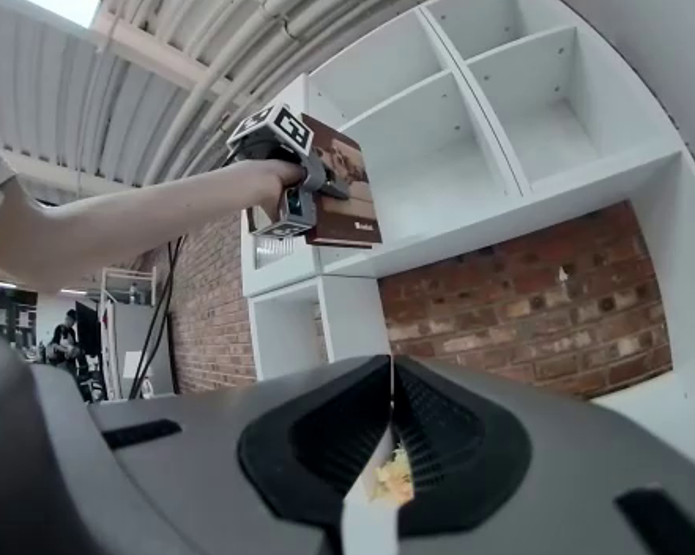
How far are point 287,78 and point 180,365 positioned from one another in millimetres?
2469

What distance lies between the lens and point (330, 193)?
0.342m

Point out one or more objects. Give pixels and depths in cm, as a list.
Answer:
- book (341, 199): 37.2 cm

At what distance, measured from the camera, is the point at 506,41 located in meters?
0.423

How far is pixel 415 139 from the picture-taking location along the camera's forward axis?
0.541m

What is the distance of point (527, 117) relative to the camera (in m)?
0.434

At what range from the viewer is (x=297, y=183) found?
11.48 inches

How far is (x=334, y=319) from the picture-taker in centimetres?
50.2

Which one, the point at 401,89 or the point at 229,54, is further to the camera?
the point at 229,54

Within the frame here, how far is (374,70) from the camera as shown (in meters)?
0.589

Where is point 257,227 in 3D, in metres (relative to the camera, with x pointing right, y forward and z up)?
(-0.122, 0.311, 0.064)

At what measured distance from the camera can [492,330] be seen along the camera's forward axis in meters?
0.554

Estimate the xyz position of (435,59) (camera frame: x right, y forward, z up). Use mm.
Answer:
(261, 536, 698)

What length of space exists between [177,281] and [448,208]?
97.40 inches

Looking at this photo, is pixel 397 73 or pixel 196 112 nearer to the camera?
pixel 397 73

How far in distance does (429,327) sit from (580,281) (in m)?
0.425

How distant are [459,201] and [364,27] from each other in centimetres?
123.3

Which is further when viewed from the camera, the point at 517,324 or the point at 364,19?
the point at 364,19
